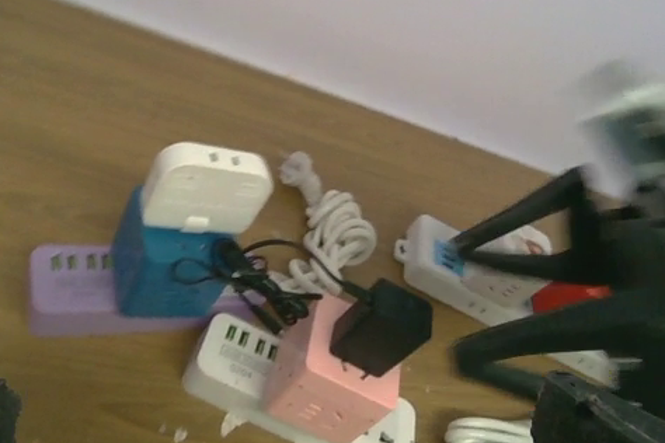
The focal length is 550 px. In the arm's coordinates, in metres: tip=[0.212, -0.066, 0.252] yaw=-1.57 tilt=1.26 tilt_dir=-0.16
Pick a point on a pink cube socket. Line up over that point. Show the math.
Pink cube socket: pixel (317, 391)
Spot straight below the gripper: below the picture
Gap right in the picture: about 0.109 m
Gap up in the picture: about 0.102 m
Picture right, in the arm's axes = (cos(yaw), sin(yaw)) = (cos(-1.57), sin(-1.57)) = (0.001, -1.000)
Picture up, in the arm's axes = (-sin(yaw), cos(yaw)) = (1.000, 0.001)
Move = gap right * picture right + gap up * picture up = 0.109 * (0.001, -1.000) + 0.102 * (1.000, 0.001) = (0.102, -0.109) m
New position = tip + move = (0.212, -0.066) + (0.102, -0.109) = (0.314, -0.175) m
Length of the move = sqrt(0.102^2 + (-0.109)^2) = 0.149 m
Already lined up (within 0.02 m)? 0.149 >= 0.02, so no
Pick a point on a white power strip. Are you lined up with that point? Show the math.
White power strip: pixel (226, 370)
Spot straight below the gripper: below the picture
Gap right in the picture: about 0.072 m
Gap up in the picture: about 0.130 m
Picture right, in the arm's axes = (cos(yaw), sin(yaw)) = (cos(-1.57), sin(-1.57)) = (0.001, -1.000)
Picture up, in the arm's axes = (-sin(yaw), cos(yaw)) = (1.000, 0.001)
Move = gap right * picture right + gap up * picture up = 0.072 * (0.001, -1.000) + 0.130 * (1.000, 0.001) = (0.130, -0.072) m
New position = tip + move = (0.212, -0.066) + (0.130, -0.072) = (0.342, -0.138) m
Length of the move = sqrt(0.130^2 + (-0.072)^2) = 0.149 m
Lined up (within 0.02 m)? 0.149 >= 0.02, so no
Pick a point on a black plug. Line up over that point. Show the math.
Black plug: pixel (386, 327)
Spot straight below the gripper: below the picture
Gap right in the picture: about 0.118 m
Gap up in the picture: about 0.114 m
Picture right, in the arm's axes = (cos(yaw), sin(yaw)) = (cos(-1.57), sin(-1.57)) = (0.001, -1.000)
Picture up, in the arm's axes = (-sin(yaw), cos(yaw)) = (1.000, 0.001)
Move = gap right * picture right + gap up * picture up = 0.118 * (0.001, -1.000) + 0.114 * (1.000, 0.001) = (0.114, -0.118) m
New position = tip + move = (0.212, -0.066) + (0.114, -0.118) = (0.326, -0.184) m
Length of the move = sqrt(0.114^2 + (-0.118)^2) = 0.164 m
Already lined up (within 0.02 m)? 0.164 >= 0.02, so no
